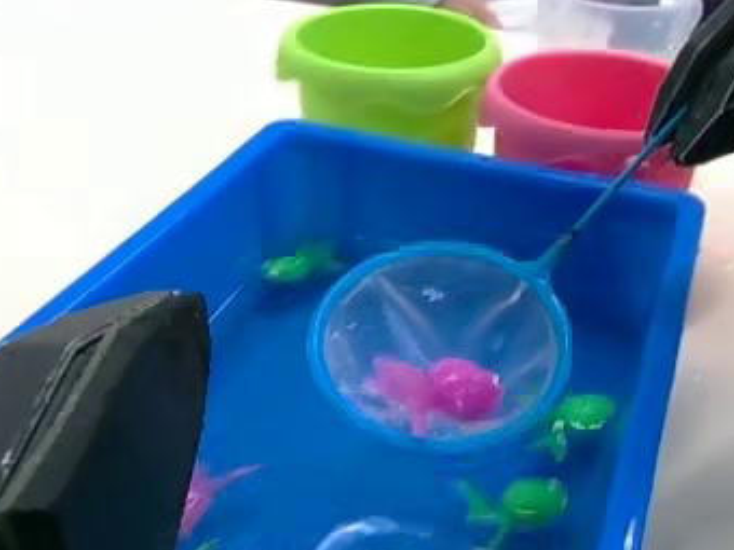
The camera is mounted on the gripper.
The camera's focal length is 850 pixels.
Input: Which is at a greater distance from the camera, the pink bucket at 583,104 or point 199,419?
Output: pink bucket at 583,104
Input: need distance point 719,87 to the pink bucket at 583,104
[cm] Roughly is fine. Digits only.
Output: 19
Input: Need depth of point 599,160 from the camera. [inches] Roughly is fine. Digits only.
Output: 12
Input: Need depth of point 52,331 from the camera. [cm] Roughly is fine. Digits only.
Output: 8
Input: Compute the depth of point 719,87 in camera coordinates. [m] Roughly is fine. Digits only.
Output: 0.25
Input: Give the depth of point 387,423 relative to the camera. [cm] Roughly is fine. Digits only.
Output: 27
